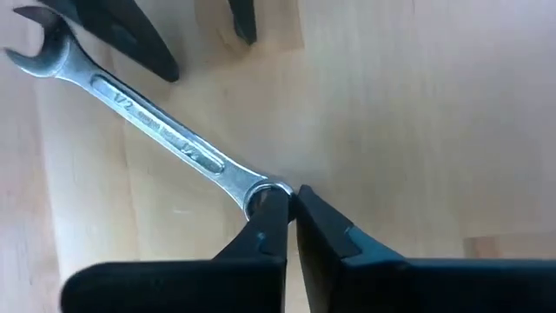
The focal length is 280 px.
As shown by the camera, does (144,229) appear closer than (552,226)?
No

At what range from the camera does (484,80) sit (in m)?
0.074

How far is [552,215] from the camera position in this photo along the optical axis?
7.2 centimetres

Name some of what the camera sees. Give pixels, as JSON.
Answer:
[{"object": "silver wrench", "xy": [148, 122]}]

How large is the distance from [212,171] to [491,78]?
0.083 meters

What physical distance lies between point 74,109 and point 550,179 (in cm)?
14.7

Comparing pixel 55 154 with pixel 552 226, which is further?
pixel 55 154

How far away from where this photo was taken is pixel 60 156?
101mm

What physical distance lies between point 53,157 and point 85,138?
15mm

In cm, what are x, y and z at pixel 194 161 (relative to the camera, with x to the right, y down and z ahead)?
(-2.7, 0.2, 9.3)

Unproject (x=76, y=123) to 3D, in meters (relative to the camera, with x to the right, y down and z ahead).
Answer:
(-0.071, -0.011, 0.100)

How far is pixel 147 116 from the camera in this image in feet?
0.312

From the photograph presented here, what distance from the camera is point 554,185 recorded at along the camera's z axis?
0.071 m

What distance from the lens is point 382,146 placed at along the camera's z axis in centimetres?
8.0

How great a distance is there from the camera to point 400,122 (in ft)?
0.258

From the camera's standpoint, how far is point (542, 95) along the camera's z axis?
0.070m

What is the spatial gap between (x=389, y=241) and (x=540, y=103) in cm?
5.2
